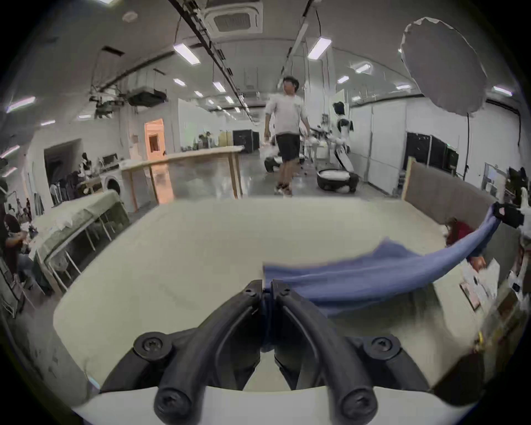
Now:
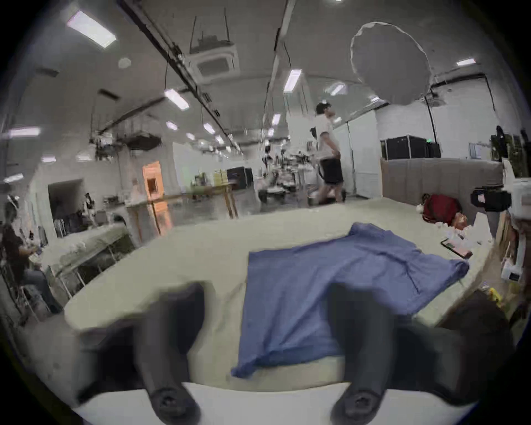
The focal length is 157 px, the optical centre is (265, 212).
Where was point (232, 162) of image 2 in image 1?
[239, 123]
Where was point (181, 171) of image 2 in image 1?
[184, 130]
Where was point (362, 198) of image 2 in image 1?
[375, 188]
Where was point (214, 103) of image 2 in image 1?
[228, 61]
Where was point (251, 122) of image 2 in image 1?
[265, 84]
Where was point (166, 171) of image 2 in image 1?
[169, 128]
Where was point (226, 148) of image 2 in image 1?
[235, 108]
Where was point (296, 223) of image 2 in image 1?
[314, 220]
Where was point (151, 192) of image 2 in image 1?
[152, 150]
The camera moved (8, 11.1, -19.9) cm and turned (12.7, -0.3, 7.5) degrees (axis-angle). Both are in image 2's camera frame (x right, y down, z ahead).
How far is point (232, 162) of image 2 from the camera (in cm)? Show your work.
Match in image 1: (239, 123)
Lens distortion: too large to triangulate
Depth by eye ≈ 837.3 cm
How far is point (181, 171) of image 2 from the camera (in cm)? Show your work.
Match in image 1: (184, 130)
Lens distortion: too large to triangulate
Depth by eye ≈ 663.6 cm
